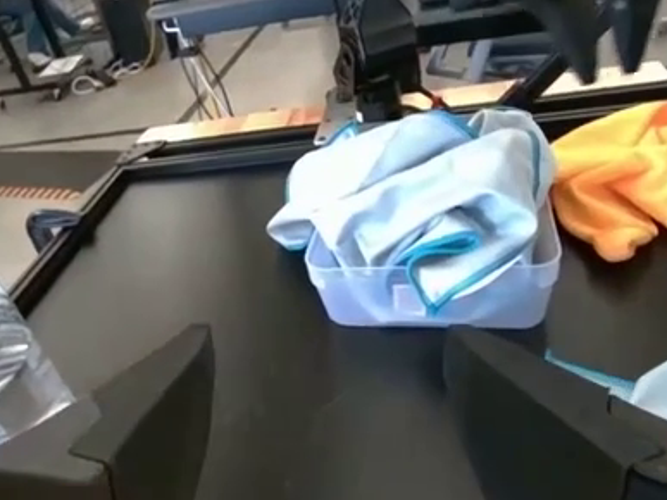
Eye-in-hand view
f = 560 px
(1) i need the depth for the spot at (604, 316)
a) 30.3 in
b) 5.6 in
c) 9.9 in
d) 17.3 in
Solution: d
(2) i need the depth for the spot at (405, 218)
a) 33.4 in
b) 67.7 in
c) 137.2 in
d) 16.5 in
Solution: d
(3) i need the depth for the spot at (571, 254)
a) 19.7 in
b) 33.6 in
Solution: a
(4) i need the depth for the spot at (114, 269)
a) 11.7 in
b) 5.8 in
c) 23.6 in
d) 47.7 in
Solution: c
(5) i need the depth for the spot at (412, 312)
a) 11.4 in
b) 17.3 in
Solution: b
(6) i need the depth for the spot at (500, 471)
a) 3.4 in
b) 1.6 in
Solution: a
